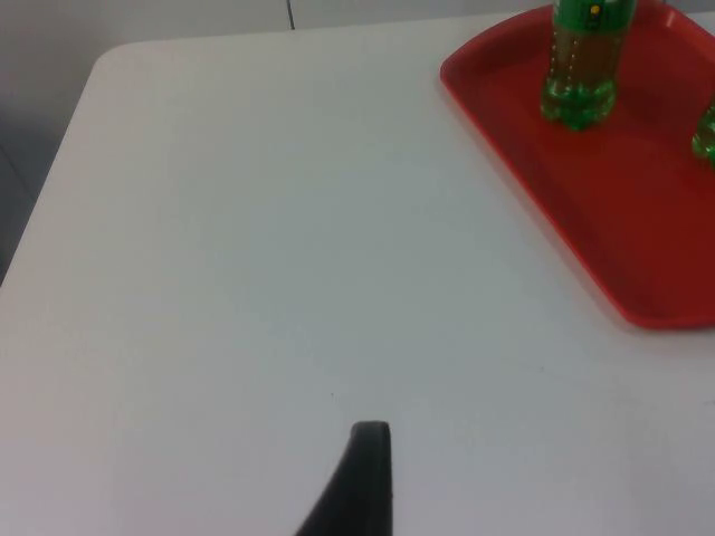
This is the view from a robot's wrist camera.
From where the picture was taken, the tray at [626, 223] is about 21 in away.
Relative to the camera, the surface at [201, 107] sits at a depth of 26 in.
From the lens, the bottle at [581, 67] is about 22 in away.
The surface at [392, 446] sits 17 in from the camera.
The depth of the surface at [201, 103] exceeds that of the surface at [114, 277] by 6 in.
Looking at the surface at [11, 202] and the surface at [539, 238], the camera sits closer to the surface at [539, 238].
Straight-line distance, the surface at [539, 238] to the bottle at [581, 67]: 6 in.
